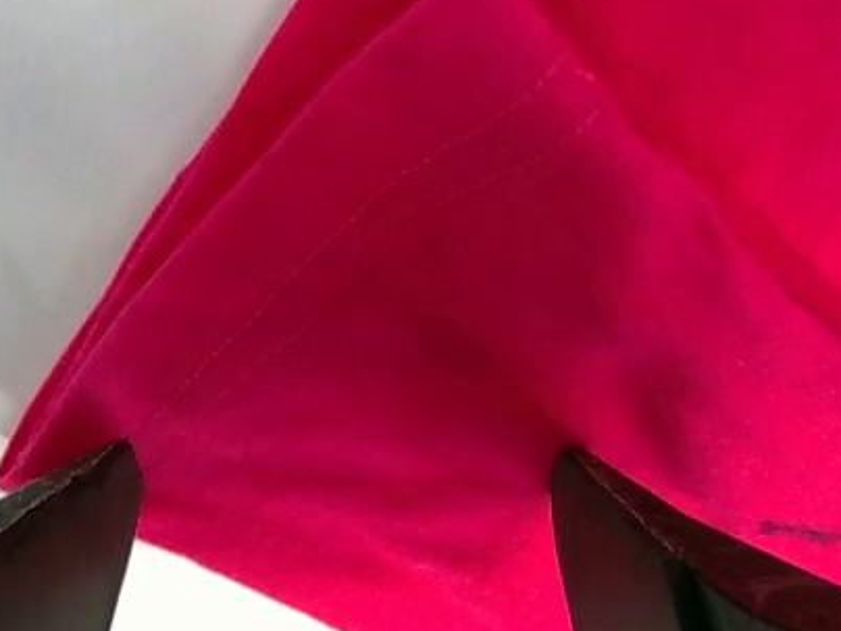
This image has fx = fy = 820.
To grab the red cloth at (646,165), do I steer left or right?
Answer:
right
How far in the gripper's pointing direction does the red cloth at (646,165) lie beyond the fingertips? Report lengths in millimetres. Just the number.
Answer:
12
